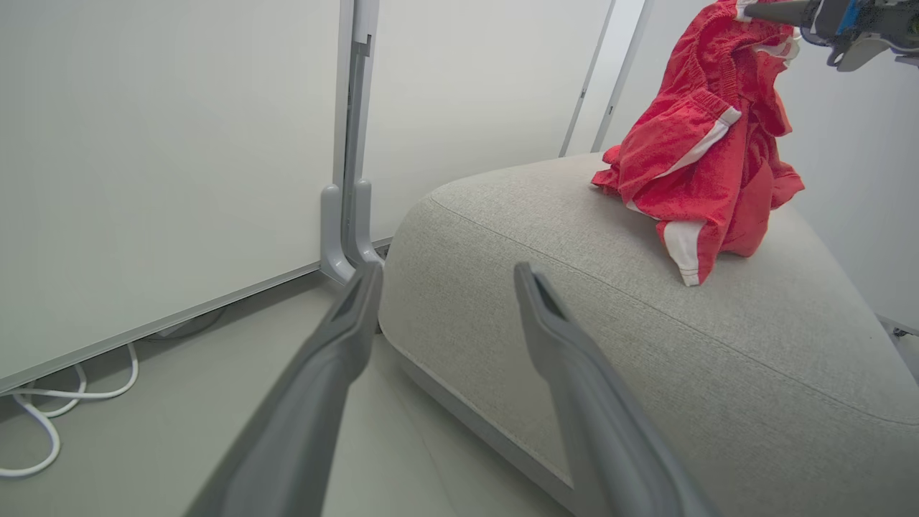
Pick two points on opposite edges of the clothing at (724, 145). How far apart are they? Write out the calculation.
True size: about 17.8 cm
Edges: (654, 100), (795, 192)
Apparent size = sqrt((795 - 654)^2 + (192 - 100)^2) = 168 px
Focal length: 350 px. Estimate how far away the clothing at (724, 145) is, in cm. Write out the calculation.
Distance = focal length * true size / apparent size = 350 * 17.8 / 168 = 37.1 cm
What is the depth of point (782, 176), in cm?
36.8
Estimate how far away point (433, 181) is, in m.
0.93
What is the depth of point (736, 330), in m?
0.29
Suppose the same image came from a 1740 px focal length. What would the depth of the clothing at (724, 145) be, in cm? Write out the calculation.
Distance = focal length * true size / apparent size = 1740 * 17.8 / 168 = 184.4 cm
